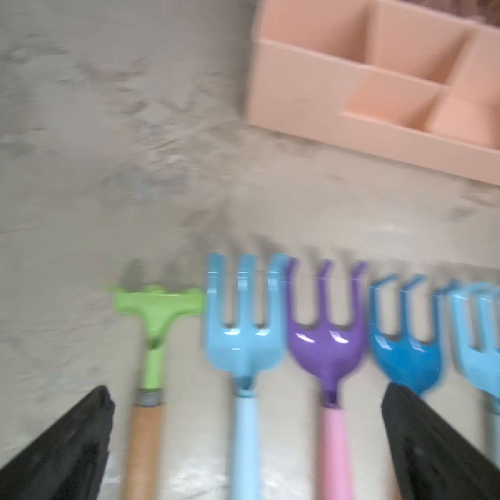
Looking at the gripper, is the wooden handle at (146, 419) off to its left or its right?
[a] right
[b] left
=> b
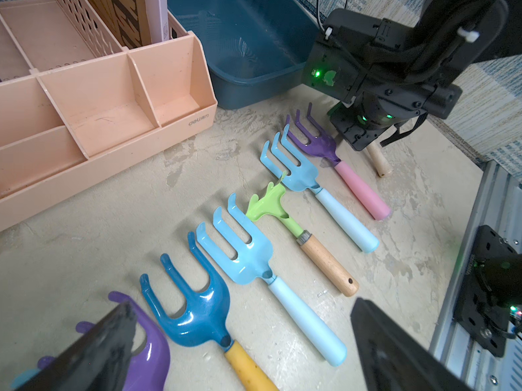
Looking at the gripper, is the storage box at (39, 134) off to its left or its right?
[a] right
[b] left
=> b
